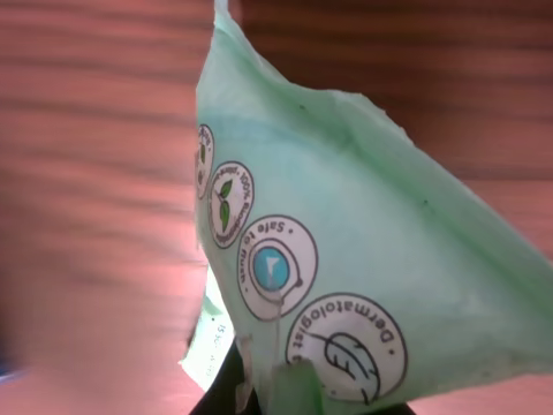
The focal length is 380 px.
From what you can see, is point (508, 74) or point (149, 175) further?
point (149, 175)

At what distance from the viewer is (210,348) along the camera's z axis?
5.54 inches

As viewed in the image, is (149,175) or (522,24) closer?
(522,24)

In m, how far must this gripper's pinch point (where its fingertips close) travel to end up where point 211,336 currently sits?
0.052

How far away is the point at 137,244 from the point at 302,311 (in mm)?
76

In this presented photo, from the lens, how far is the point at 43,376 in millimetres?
163

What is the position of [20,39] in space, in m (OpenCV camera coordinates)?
(-0.071, -0.046, 0.104)

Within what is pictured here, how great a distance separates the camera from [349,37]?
91 millimetres

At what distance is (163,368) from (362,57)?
0.134 m

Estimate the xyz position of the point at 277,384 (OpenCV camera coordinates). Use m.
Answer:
(0.000, 0.029, 0.061)

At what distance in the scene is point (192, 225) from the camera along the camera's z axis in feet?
0.394

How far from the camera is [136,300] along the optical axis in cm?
13.7

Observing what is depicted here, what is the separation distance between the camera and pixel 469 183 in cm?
10.1

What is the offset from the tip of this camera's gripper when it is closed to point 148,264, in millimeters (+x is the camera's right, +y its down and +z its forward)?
(-46, -15, 34)

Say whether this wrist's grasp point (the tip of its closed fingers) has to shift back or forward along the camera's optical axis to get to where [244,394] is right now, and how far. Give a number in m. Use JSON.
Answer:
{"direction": "back", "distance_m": 0.037}

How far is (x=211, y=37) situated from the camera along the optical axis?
9.6 cm

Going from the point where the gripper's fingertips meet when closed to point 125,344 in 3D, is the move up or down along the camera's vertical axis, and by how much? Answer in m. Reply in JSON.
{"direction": "down", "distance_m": 0.019}

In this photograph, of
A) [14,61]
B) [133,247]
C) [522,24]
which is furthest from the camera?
[133,247]

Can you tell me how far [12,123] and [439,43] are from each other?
12.4 centimetres

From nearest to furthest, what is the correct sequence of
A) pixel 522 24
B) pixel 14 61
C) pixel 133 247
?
1. pixel 522 24
2. pixel 14 61
3. pixel 133 247

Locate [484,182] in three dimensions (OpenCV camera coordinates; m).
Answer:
(0.057, -0.007, 0.100)

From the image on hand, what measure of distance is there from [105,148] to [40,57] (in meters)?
0.029

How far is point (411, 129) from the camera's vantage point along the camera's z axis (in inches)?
3.84

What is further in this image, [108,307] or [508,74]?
[108,307]

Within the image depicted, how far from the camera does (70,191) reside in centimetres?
12.2

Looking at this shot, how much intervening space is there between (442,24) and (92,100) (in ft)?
0.313

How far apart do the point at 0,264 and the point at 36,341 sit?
0.037 m
